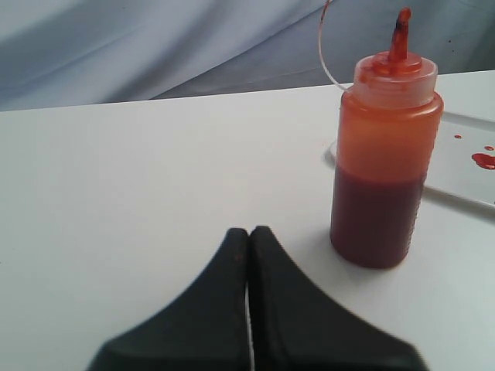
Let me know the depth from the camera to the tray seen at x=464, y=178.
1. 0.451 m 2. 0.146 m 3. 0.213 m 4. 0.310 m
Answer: 1. 0.451 m
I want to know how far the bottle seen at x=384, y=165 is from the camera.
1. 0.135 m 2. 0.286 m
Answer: 2. 0.286 m
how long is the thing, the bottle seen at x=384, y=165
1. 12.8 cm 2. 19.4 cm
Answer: 2. 19.4 cm
